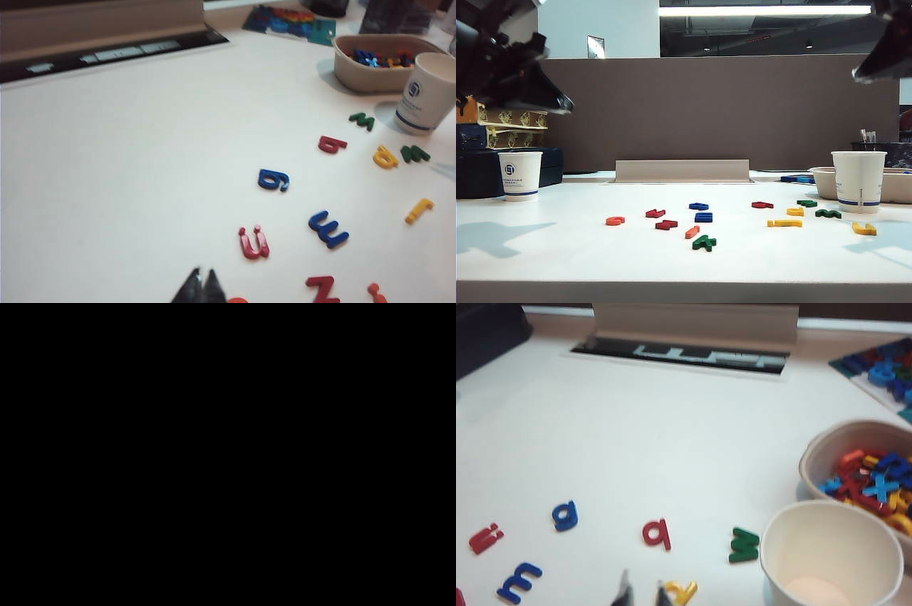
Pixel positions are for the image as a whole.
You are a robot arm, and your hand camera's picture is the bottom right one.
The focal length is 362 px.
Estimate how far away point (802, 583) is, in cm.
27.3
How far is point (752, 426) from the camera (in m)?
0.424
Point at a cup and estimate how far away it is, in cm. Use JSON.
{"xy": [832, 572], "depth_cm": 26.0}
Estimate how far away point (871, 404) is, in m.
0.421
